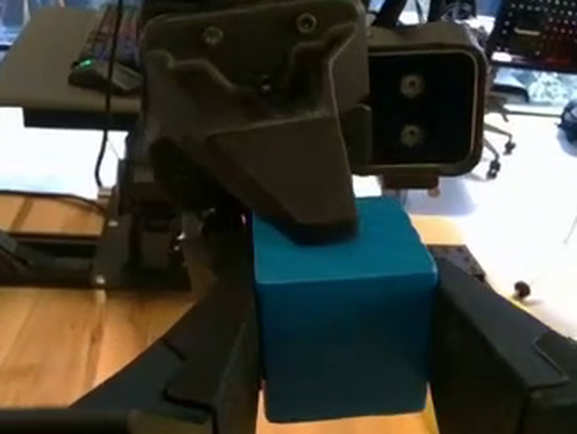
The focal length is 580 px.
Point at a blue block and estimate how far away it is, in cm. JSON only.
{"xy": [343, 293], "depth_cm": 9.2}
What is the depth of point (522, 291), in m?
2.25
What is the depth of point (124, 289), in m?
0.60
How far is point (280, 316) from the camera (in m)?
0.09
